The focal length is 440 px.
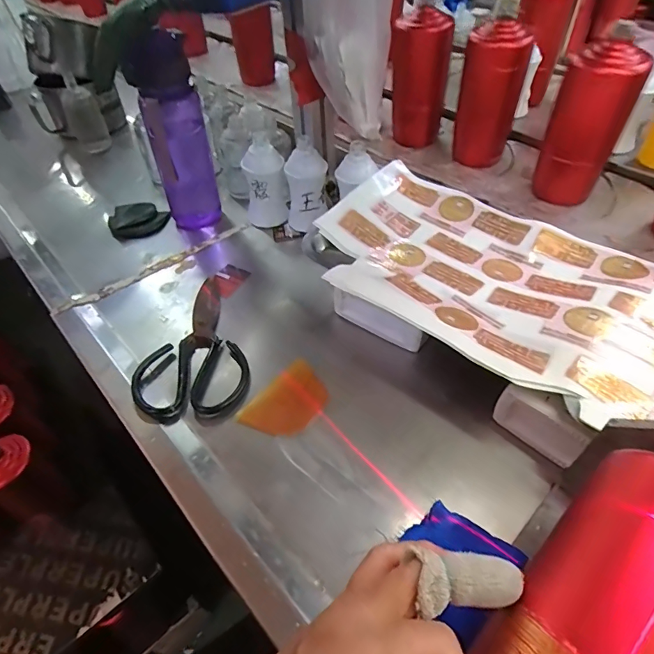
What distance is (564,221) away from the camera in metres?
0.539

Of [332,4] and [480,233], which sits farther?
[480,233]

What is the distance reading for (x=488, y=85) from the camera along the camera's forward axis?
21.94 inches

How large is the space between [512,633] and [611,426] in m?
0.153

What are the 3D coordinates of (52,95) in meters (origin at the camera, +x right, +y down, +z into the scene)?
(-0.406, -0.343, 0.644)

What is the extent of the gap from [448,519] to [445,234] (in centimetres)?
31.2

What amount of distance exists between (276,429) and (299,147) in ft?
1.122

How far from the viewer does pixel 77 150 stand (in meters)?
0.723

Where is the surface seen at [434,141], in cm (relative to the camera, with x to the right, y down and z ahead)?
(17.0, -29.3, 68.8)

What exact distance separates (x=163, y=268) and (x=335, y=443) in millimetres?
309

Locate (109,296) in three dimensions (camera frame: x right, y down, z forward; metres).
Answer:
(-0.246, -0.034, 0.494)

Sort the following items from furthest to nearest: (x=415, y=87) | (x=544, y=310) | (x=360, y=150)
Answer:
(x=415, y=87) > (x=360, y=150) > (x=544, y=310)

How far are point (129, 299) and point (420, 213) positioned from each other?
353 mm

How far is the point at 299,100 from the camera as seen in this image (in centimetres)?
53.6

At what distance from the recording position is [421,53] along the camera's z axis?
23.16 inches

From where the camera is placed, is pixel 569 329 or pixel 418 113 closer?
pixel 569 329

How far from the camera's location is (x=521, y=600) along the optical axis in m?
0.211

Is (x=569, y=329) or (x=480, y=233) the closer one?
(x=569, y=329)

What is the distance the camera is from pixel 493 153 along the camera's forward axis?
62.9cm

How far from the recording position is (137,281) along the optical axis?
513mm

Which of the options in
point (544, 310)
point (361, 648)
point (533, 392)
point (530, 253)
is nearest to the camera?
point (361, 648)

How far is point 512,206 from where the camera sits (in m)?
0.557

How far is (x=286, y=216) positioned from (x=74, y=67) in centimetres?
41.5
